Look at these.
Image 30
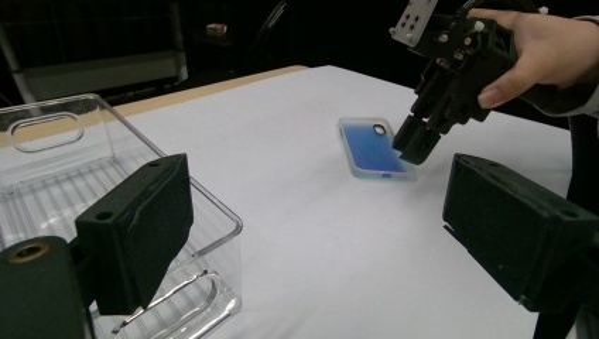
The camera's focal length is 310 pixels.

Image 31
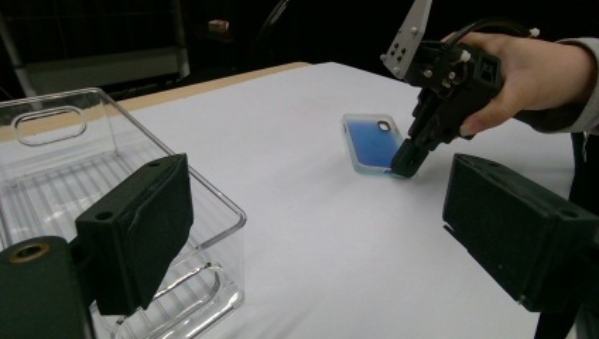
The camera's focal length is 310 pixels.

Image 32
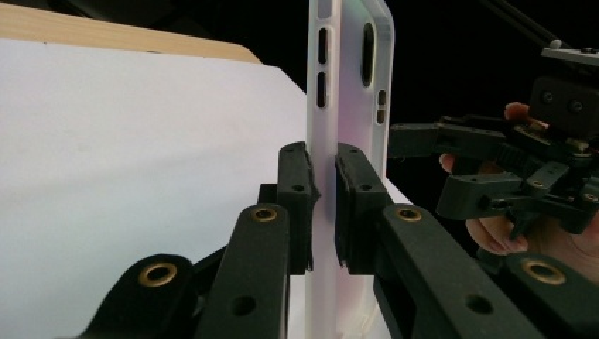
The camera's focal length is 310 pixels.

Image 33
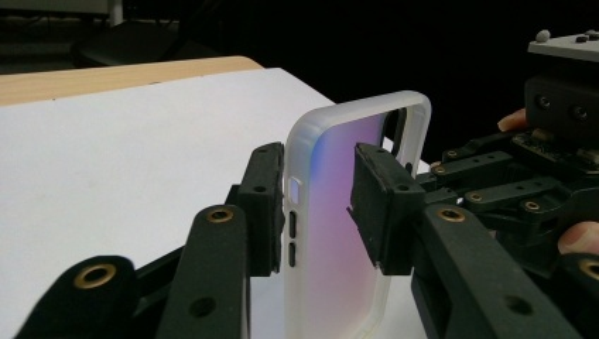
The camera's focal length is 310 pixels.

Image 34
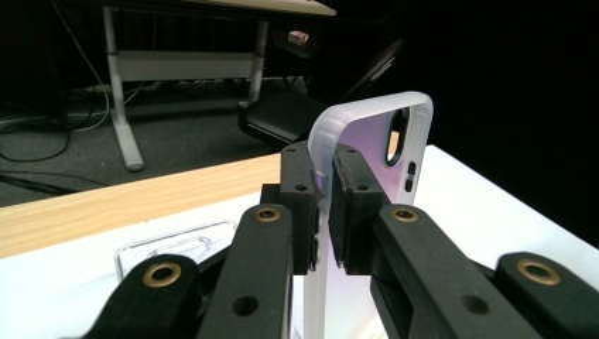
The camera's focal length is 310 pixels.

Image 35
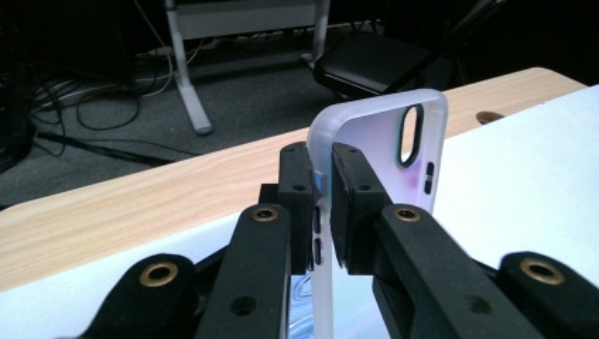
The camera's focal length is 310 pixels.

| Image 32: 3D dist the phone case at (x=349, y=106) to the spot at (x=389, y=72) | 35 millimetres |
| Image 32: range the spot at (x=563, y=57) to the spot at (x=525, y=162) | 68 millimetres |
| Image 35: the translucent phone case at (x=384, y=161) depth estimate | 171 millimetres |
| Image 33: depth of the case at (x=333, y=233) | 135 millimetres |
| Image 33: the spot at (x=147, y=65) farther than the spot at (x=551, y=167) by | 344 millimetres |
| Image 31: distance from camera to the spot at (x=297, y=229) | 268 millimetres |
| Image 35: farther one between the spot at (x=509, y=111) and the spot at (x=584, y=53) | the spot at (x=584, y=53) |
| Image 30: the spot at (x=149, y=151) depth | 247 millimetres |
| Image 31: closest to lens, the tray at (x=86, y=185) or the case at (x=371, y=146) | the tray |
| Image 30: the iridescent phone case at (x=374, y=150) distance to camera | 398 millimetres |
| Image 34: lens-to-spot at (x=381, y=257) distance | 76 millimetres |
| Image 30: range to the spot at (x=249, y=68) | 940 millimetres |
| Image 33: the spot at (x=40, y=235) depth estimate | 228 millimetres |
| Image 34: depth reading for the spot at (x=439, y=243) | 64 millimetres |
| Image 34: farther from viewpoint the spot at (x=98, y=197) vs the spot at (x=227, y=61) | the spot at (x=227, y=61) |
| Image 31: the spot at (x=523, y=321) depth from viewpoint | 211 millimetres |
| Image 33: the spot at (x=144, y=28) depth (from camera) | 1027 millimetres |
